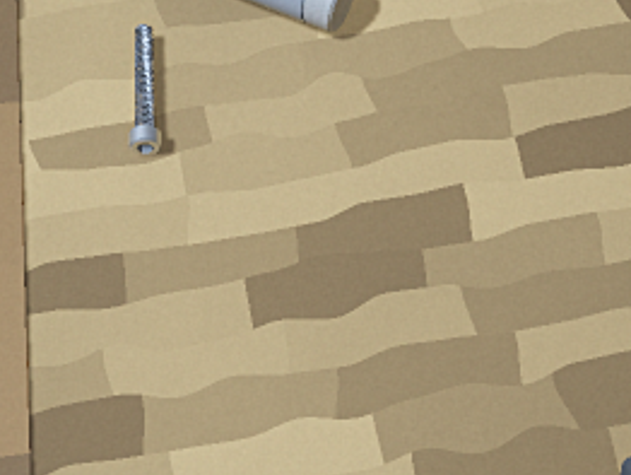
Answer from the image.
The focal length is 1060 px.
What's the camera depth reading for the bolt located at column 145, row 128? [metres] No need to be exact. Just the number.

0.31

Tell me which of the spot at pixel column 333, row 367 and the spot at pixel column 3, row 66 sits nearer to the lens.

spot at pixel column 333, row 367

Where along the depth axis is the spot at pixel column 121, row 430, counting from the camera? [metres] No need to be exact. Just the number.

0.27

Identify whichever of the spot at pixel column 49, row 128 and the spot at pixel column 540, row 464 lies farther from the camera.

spot at pixel column 49, row 128

The spot at pixel column 480, row 126 — depth? [metres] No need to be exact. Just the number.

0.32

dist the spot at pixel column 121, row 430 to the bolt located at column 145, row 128? [metres] No need to be exact. Just the number.

0.09

